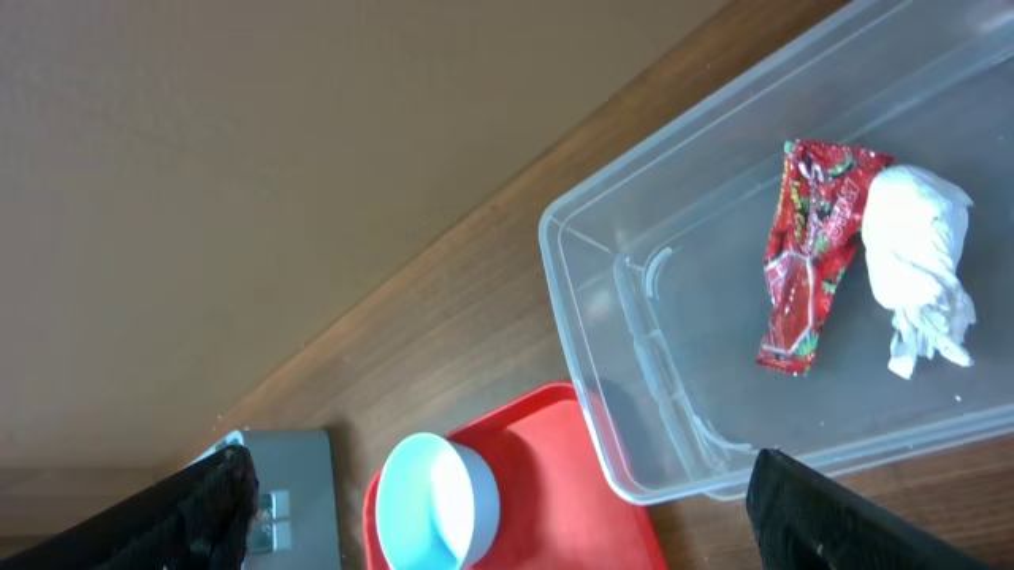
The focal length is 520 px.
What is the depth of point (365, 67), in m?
0.365
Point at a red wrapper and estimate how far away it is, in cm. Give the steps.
Location: (829, 173)
Edges: (796, 372), (841, 145)
Size in the image = √((841 - 796)² + (372 - 145)²) = 231 px
True size ≈ 13.4 cm
Distance from the camera = focal length × true size / size in the image = 520 × 13.4 / 231 = 30.2 cm
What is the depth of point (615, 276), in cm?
38.3
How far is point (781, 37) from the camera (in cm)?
35.8
